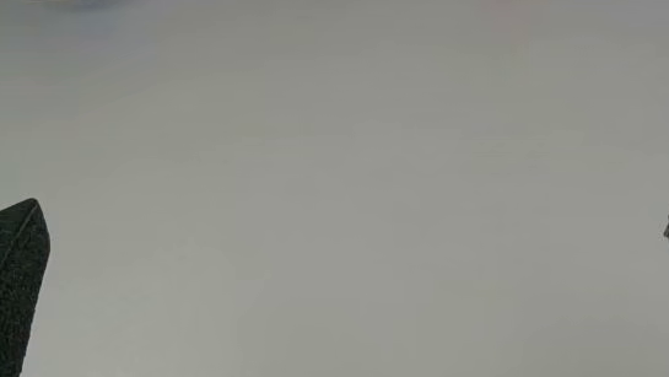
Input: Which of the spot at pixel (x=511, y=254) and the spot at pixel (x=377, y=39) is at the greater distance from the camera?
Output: spot at pixel (x=377, y=39)
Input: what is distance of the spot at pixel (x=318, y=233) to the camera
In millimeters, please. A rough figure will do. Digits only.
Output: 321
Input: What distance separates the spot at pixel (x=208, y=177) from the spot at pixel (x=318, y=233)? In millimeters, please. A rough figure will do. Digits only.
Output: 65
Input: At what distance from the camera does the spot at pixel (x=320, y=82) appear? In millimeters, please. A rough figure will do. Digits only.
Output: 417
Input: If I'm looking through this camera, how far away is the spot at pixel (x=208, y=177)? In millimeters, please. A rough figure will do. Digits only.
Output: 355
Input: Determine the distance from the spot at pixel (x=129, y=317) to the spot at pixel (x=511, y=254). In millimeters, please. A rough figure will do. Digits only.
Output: 147
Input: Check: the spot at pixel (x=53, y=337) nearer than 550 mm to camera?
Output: Yes.
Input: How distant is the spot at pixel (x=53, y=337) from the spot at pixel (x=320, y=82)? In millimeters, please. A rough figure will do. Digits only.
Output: 197
